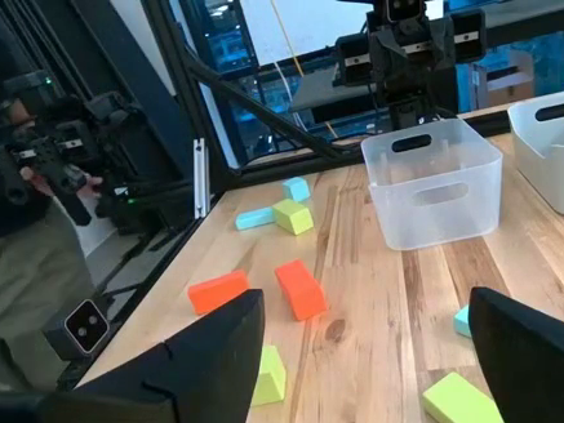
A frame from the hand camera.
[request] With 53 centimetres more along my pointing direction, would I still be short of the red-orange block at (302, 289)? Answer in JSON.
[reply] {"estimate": false}
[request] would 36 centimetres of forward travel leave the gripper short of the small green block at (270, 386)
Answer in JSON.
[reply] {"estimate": false}
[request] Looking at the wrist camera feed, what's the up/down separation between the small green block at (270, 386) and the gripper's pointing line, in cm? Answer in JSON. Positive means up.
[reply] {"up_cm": -16.1}
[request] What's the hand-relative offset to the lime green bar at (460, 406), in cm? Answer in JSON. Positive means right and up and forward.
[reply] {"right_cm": 6.8, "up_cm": -13.8, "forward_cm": 11.0}
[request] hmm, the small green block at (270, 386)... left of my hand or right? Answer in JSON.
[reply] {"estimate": "left"}
